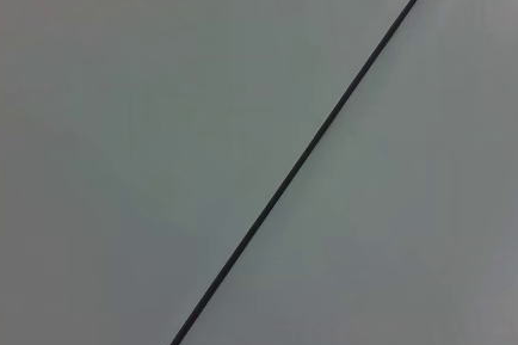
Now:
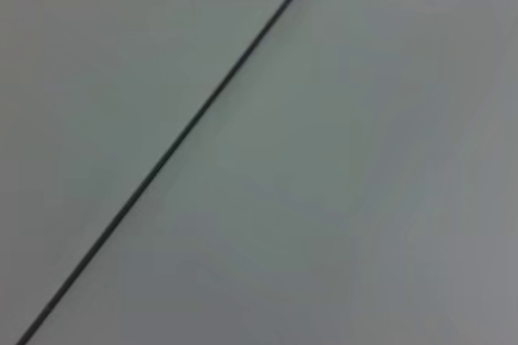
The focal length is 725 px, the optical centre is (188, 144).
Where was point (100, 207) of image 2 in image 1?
[192, 280]
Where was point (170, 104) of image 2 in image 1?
[257, 172]
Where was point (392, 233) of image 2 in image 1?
[497, 301]
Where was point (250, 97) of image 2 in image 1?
[338, 162]
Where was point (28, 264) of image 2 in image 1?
[123, 341]
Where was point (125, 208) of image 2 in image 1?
[217, 280]
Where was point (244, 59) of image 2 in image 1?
[329, 123]
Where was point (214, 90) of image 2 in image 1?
[301, 156]
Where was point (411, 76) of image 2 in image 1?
[506, 134]
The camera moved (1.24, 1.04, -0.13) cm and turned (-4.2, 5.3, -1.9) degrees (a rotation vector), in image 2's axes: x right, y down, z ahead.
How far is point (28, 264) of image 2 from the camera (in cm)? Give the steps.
In image 1: (123, 341)
Lens distortion: small
With the camera's turn undone = (123, 341) rotated by (4.2, -5.3, 1.9) degrees = (51, 284)
Parallax in x = 51 - 28 = 23 px
Pixels from centre = 51 - 188 = -137 px
Depth = (focal length × move right - pixels from centre × move ahead) / parallax = (725 × 1.24 - (-137) × (-0.13)) / 23 = (899 - 17.81) / 23 = 881.19 / 23 = 38.3 cm
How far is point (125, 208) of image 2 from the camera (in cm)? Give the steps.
In image 1: (217, 280)
Lens distortion: small
With the camera's turn undone = (217, 280) rotated by (4.2, -5.3, 1.9) degrees = (146, 225)
Parallax in x = 146 - 125 = 21 px
Pixels from centre = 146 - 188 = -42 px
Depth = (focal length × move right - pixels from centre × move ahead) / parallax = (725 × 1.24 - (-42) × (-0.13)) / 21 = (899 - 5.46) / 21 = 893.54 / 21 = 42.5 cm
